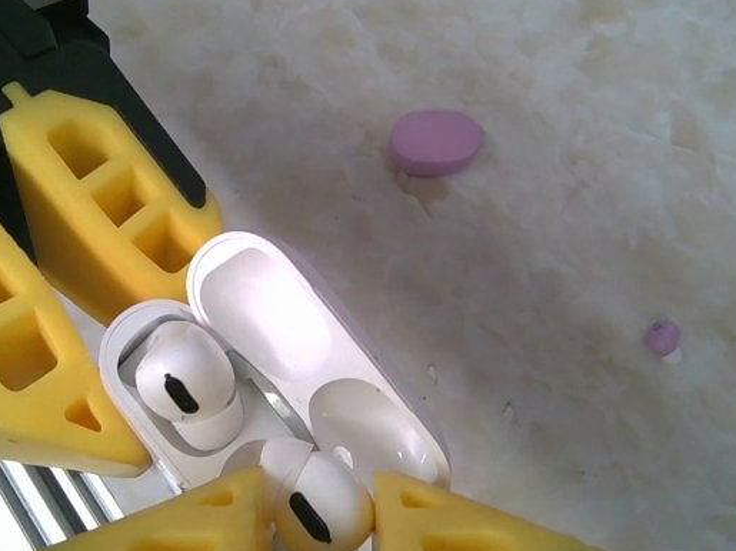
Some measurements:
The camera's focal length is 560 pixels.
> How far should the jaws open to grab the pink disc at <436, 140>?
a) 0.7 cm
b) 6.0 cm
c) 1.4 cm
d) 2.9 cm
b
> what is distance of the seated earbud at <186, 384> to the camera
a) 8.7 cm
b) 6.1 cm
a
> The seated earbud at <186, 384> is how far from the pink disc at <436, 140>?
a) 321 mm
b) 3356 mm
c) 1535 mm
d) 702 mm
a
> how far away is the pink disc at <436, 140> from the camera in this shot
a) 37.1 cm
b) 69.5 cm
a
